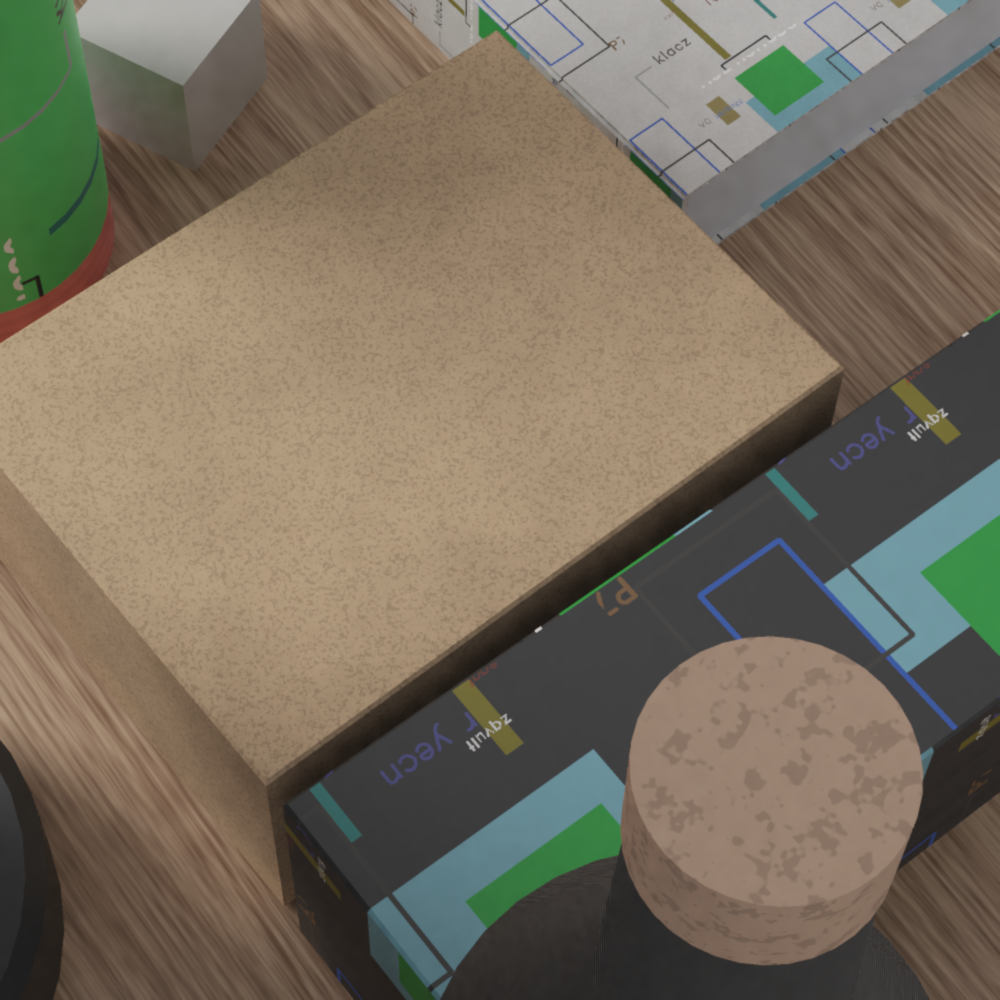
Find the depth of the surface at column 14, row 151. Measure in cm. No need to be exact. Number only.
59
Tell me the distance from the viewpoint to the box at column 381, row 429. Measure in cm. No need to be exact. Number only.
57
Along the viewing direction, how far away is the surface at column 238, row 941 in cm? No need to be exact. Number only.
58
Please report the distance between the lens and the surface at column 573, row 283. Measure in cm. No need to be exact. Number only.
58
